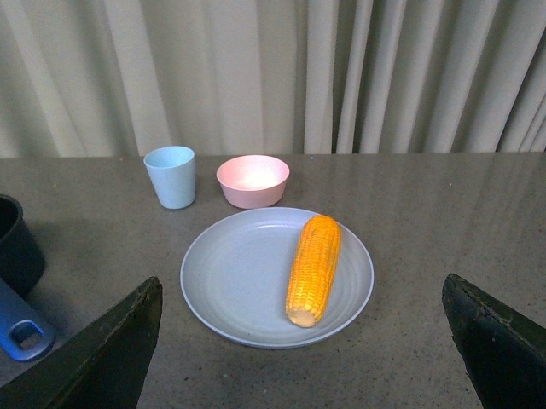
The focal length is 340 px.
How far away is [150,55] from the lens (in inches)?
23.36

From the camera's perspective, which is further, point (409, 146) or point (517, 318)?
point (409, 146)

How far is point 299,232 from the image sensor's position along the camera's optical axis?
48.3 centimetres

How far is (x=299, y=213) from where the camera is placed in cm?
49.0

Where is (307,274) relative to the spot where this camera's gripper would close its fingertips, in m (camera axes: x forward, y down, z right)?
(0.260, 0.048, 0.028)

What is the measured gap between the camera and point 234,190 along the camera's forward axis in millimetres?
522

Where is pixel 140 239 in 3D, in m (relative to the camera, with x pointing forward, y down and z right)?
(0.487, 0.045, -0.191)

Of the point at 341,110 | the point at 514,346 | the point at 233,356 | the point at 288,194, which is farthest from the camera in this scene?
the point at 341,110

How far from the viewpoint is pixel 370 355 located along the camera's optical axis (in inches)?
13.14

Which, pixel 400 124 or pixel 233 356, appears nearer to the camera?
pixel 233 356

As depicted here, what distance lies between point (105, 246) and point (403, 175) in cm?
52.7

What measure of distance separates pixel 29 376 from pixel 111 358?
0.015 meters

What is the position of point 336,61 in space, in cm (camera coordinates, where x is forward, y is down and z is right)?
(61.8, -26.8, 11.6)

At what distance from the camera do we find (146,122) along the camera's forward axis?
0.672 metres

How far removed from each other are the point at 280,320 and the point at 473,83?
0.595 m

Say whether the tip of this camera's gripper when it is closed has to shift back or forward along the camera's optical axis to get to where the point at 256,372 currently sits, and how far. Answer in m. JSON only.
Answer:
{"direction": "forward", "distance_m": 0.219}

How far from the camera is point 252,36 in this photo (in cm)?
57.5

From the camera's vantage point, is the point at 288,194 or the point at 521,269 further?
the point at 288,194

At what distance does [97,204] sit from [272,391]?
428mm

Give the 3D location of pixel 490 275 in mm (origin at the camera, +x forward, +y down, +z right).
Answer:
(423, 85, 274)

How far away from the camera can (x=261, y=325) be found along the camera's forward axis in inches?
14.15

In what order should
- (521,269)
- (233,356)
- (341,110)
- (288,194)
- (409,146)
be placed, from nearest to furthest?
(233,356), (521,269), (288,194), (341,110), (409,146)

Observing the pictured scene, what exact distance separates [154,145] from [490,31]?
66.6 centimetres

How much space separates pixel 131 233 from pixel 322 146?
41.3cm

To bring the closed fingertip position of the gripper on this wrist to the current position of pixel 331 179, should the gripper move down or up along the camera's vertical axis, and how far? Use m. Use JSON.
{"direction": "up", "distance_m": 0.077}

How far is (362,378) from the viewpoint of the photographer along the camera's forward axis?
0.314m

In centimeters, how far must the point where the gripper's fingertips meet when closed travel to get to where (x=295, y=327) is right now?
27.4
